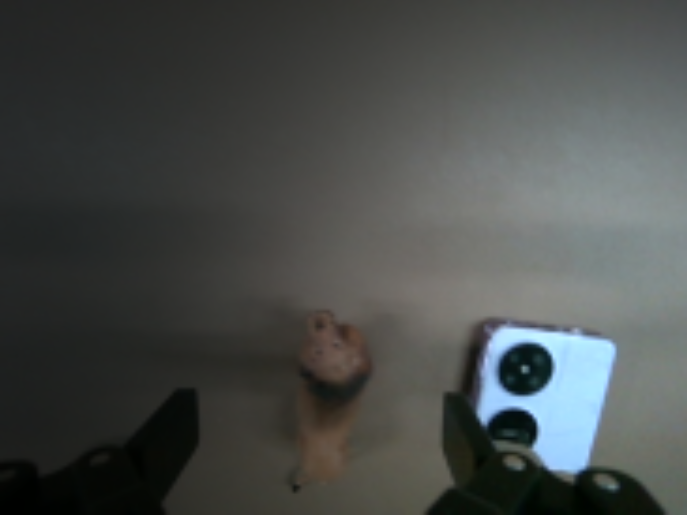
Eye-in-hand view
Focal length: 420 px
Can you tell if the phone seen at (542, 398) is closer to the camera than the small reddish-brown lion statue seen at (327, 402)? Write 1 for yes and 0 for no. 0
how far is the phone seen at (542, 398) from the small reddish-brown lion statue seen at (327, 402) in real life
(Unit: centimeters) 13.0 cm
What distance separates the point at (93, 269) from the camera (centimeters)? 23.2 cm
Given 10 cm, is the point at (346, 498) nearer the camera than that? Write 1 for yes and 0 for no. 0
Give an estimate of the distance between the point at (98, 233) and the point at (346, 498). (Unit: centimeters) 21.6 cm
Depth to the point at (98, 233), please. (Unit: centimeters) 22.9 cm
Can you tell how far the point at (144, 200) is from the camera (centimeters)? 22.7 cm
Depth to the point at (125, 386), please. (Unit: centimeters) 24.3 cm
